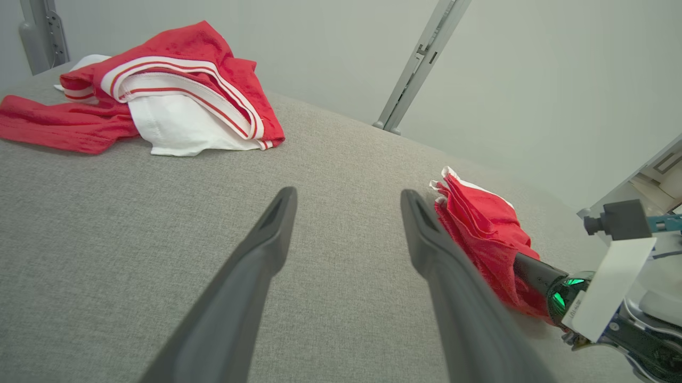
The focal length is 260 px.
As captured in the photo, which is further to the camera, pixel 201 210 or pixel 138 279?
pixel 201 210

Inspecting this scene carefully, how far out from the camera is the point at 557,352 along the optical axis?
0.276m

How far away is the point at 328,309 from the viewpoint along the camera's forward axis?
0.719 feet

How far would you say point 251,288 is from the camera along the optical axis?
6.6cm

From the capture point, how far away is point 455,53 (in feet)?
2.452

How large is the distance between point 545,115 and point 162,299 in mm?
1106

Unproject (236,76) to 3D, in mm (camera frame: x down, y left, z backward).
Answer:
(-132, 129, -321)

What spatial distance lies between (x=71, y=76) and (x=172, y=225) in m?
0.182

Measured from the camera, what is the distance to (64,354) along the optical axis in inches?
5.70

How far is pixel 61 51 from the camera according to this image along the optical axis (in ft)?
2.284

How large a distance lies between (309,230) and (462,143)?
33.14 inches

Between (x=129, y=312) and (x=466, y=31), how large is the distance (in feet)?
2.924

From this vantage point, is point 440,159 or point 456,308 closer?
point 456,308

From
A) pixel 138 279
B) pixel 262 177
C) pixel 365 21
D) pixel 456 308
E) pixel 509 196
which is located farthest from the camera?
pixel 365 21

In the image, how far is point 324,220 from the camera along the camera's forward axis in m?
0.278

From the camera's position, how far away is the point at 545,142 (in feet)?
3.028

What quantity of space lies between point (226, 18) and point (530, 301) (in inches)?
34.15

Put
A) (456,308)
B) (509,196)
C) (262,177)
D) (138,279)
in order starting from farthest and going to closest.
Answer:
(509,196), (262,177), (138,279), (456,308)

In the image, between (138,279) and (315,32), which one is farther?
(315,32)

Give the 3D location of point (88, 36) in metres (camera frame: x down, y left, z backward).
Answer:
(-0.416, 0.718, -0.696)

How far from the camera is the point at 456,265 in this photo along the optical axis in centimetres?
7.1

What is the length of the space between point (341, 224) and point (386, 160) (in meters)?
0.169

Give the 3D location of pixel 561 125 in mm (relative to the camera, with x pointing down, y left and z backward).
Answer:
(-200, -767, -879)
